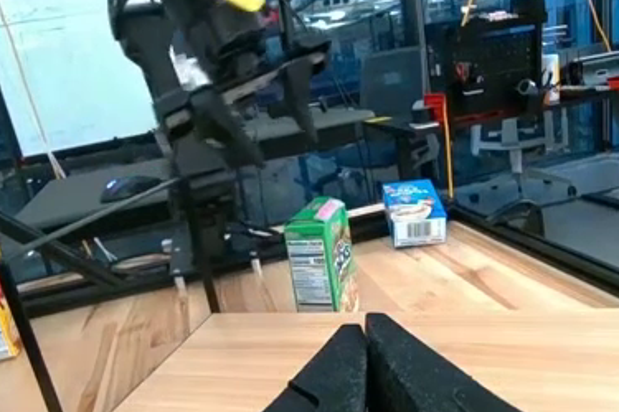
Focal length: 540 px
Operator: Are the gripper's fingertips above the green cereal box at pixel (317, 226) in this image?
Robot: No
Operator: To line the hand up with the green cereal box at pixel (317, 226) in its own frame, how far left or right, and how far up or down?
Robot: Left by 1.0 cm / down by 10.1 cm
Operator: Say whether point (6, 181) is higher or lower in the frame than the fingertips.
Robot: Higher
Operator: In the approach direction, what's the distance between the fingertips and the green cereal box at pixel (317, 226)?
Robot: Approx. 37.3 cm
